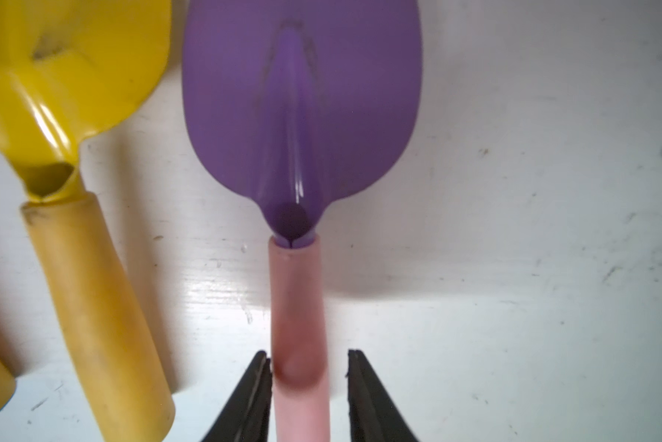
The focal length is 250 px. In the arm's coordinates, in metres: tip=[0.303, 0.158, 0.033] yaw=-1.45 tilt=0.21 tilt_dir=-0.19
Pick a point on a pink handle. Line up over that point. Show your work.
Pink handle: pixel (299, 356)
Where the gripper would land: (308, 363)
Error right in the picture ~ -0.004 m
Error up in the picture ~ 0.011 m
Picture right, in the arm's axes = (cos(yaw), sin(yaw)) = (cos(-1.45), sin(-1.45)) = (0.121, -0.993)
Picture up, in the arm's axes = (-sin(yaw), cos(yaw)) = (0.993, 0.121)
Move = error right * picture right + error up * picture up = -0.004 * (0.121, -0.993) + 0.011 * (0.993, 0.121) = (0.010, 0.005) m
New position = tip + move = (0.303, 0.158) + (0.010, 0.005) = (0.313, 0.163) m
Distance to move = sqrt(0.010**2 + 0.005**2) = 0.011 m
Lined up before moving (within 0.02 m)? 0.011 < 0.02, so yes
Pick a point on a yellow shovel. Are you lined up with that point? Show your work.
Yellow shovel: pixel (57, 67)
Where the gripper would land: (308, 363)
Error right in the picture ~ -0.064 m
Error up in the picture ~ 0.090 m
Picture right, in the arm's axes = (cos(yaw), sin(yaw)) = (cos(-1.45), sin(-1.45)) = (0.121, -0.993)
Picture up, in the arm's axes = (-sin(yaw), cos(yaw)) = (0.993, 0.121)
Move = error right * picture right + error up * picture up = -0.064 * (0.121, -0.993) + 0.090 * (0.993, 0.121) = (0.082, 0.074) m
New position = tip + move = (0.303, 0.158) + (0.082, 0.074) = (0.385, 0.232) m
Distance to move = sqrt(0.082**2 + 0.074**2) = 0.110 m
Lined up (within 0.02 m)? 0.110 >= 0.02, so no
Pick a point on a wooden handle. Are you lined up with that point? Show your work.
Wooden handle: pixel (102, 321)
Where the gripper would land: (308, 363)
Error right in the picture ~ -0.069 m
Error up in the picture ~ 0.021 m
Picture right, in the arm's axes = (cos(yaw), sin(yaw)) = (cos(-1.45), sin(-1.45)) = (0.121, -0.993)
Picture up, in the arm's axes = (-sin(yaw), cos(yaw)) = (0.993, 0.121)
Move = error right * picture right + error up * picture up = -0.069 * (0.121, -0.993) + 0.021 * (0.993, 0.121) = (0.013, 0.071) m
New position = tip + move = (0.303, 0.158) + (0.013, 0.071) = (0.316, 0.229) m
Distance to move = sqrt(0.013**2 + 0.071**2) = 0.072 m
Lined up (within 0.02 m)? 0.072 >= 0.02, so no
